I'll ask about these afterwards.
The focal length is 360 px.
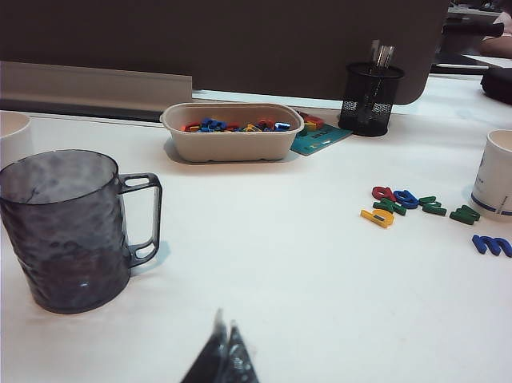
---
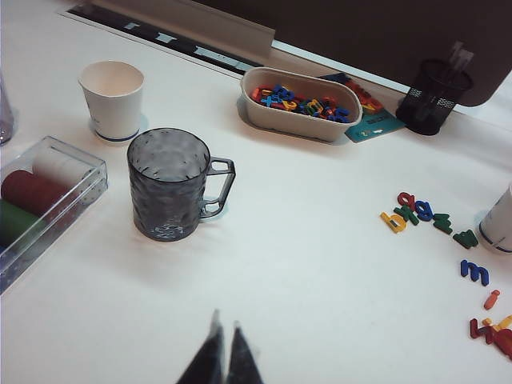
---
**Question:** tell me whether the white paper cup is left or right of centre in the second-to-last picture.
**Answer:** right

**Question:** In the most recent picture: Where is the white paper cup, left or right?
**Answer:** left

